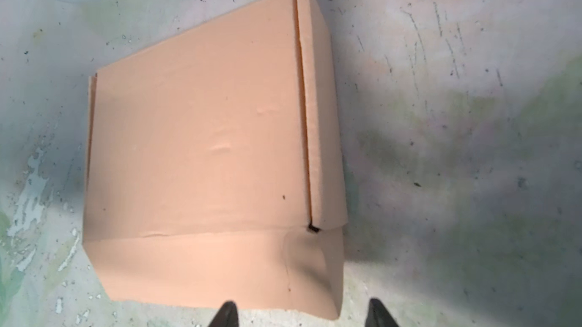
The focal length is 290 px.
alignment move for the paper box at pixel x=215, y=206? I need it in centimetres. Use a full sentence. Answer: Getting the TCP in line with the paper box takes 3.5 cm left and 0.9 cm up.
By how much should the gripper move forward to bring its tips level with the paper box? I need it in centimetres. Use a full sentence. Answer: For the fingertips to be even with the paper box, the arm must advance 4.4 cm.
